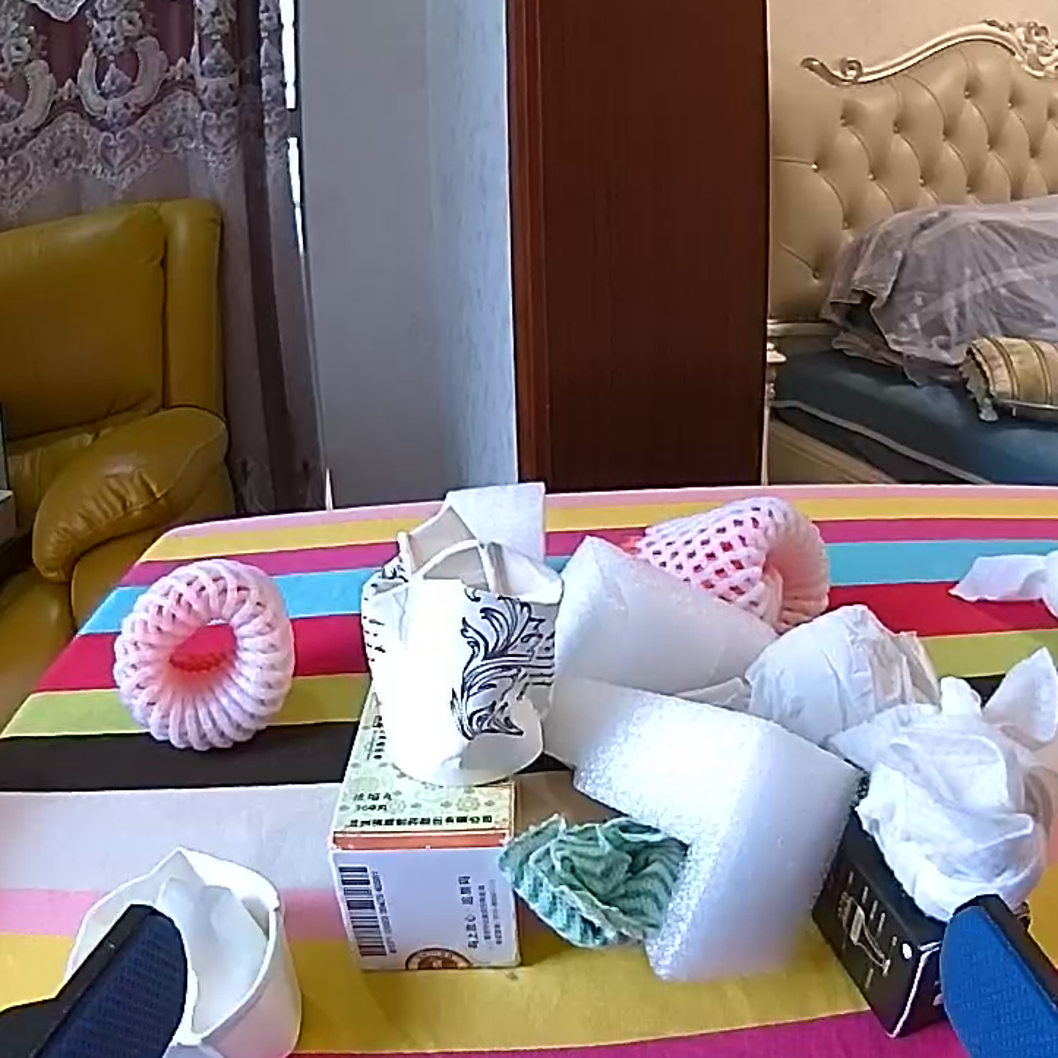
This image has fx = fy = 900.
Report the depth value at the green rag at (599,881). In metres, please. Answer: ~0.220 m.
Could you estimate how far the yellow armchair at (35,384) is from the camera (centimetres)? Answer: ~136.4 cm.
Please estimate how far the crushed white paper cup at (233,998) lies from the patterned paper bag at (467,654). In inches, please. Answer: ~4.3 in.
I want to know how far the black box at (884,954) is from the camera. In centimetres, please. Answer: ~22.2 cm.
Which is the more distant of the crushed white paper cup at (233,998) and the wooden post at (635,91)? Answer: The wooden post.
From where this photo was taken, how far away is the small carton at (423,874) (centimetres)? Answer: ~23.5 cm.
